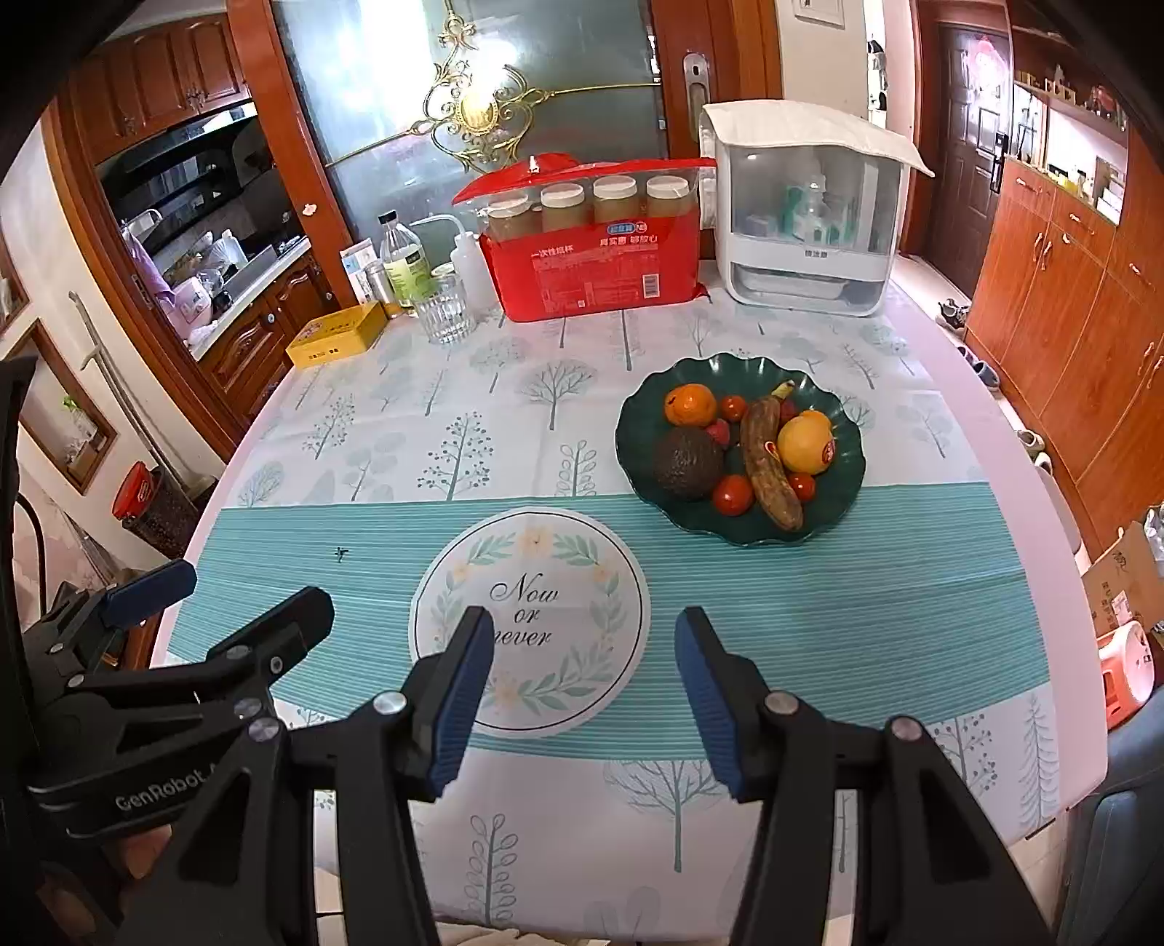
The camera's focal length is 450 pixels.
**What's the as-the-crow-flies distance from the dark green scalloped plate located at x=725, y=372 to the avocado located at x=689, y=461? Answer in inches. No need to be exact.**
7 inches

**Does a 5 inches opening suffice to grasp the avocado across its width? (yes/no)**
yes

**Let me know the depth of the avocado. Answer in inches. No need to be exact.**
14 inches

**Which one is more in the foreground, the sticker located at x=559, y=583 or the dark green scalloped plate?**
the sticker

